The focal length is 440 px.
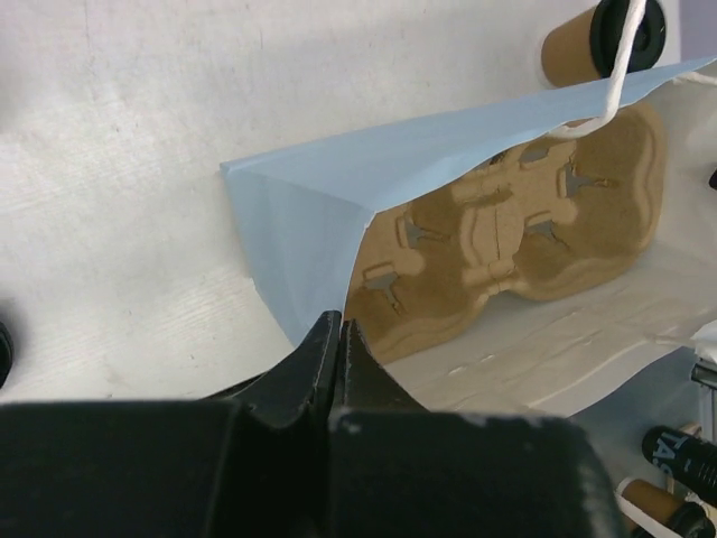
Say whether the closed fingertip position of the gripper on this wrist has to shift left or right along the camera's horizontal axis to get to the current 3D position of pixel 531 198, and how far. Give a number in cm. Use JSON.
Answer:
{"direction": "right", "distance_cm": 11.2}

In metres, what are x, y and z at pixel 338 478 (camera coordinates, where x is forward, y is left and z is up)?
(0.031, 0.001, -0.014)

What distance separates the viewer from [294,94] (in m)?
0.40

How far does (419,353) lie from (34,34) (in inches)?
13.86

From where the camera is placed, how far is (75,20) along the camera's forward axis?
1.061 ft

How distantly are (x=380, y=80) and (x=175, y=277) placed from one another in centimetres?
26.6

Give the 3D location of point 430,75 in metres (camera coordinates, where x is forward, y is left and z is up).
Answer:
(0.446, -0.076, 0.202)

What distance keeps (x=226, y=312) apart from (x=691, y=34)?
2.350ft

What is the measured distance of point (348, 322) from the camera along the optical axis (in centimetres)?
13.4

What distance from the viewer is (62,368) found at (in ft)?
1.17

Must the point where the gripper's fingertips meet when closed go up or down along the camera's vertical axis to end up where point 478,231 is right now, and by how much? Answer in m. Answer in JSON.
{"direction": "up", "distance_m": 0.041}

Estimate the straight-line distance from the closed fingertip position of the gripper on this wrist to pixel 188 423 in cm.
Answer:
11.7

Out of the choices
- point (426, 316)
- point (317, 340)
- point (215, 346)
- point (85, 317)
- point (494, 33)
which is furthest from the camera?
point (494, 33)

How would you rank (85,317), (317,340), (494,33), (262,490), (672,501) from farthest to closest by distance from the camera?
1. (672,501)
2. (494,33)
3. (85,317)
4. (317,340)
5. (262,490)

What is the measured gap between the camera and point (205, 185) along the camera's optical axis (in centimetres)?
37.9

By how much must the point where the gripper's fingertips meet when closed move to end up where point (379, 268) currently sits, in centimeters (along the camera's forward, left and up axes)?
(10.9, -1.8, 2.0)

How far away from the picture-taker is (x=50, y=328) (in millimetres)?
349

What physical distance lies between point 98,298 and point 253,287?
128 mm

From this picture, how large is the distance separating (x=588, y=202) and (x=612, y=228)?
0.02m

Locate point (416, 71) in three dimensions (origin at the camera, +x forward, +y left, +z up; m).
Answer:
(0.439, -0.060, 0.203)

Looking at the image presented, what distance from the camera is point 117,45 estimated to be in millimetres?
336

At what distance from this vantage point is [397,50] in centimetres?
42.7

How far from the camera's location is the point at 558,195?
0.28 metres

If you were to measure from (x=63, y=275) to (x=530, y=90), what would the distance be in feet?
1.65

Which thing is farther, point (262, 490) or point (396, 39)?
point (396, 39)

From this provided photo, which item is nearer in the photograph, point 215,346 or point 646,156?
point 646,156

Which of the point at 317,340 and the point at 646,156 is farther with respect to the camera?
the point at 646,156
